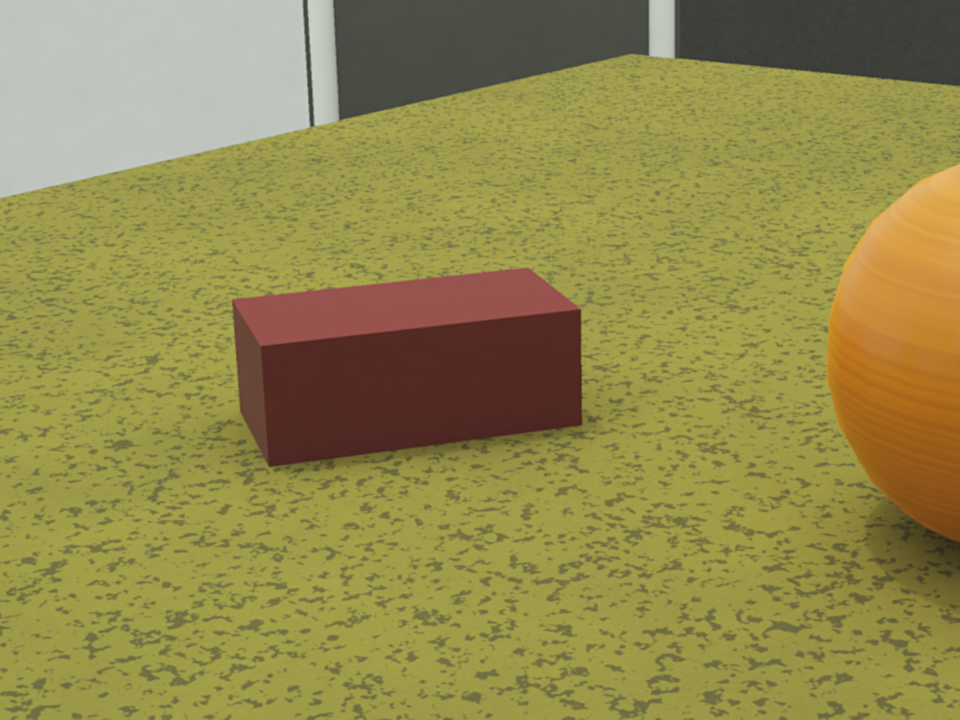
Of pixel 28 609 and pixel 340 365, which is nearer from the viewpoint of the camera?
pixel 28 609

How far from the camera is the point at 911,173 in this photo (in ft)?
1.86

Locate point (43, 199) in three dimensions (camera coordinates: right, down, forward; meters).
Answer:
(-0.137, -0.050, 0.564)

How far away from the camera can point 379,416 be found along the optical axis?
0.35 meters

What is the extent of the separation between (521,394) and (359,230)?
0.17 meters

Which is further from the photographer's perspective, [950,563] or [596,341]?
[596,341]

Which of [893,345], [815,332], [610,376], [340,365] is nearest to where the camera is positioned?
[893,345]

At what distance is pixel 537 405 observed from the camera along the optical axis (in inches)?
13.98

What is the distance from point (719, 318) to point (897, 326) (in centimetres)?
15.2

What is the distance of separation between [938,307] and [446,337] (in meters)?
0.11

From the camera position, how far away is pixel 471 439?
0.35 metres

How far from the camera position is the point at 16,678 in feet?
0.87

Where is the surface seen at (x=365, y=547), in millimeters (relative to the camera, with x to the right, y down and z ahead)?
(-20, 32, 306)

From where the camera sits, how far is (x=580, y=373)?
0.36 meters

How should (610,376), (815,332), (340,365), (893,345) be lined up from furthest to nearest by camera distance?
(815,332)
(610,376)
(340,365)
(893,345)

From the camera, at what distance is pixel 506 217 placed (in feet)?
1.72

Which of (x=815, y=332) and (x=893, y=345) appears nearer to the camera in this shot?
(x=893, y=345)

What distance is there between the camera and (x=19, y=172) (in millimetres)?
3574

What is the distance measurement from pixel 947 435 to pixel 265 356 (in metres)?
0.13

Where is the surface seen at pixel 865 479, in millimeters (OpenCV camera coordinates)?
(71, 22, 329)

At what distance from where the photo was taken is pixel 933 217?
10.91 inches

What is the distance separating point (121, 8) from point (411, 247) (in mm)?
3123

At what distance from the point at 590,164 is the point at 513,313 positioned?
0.25 metres
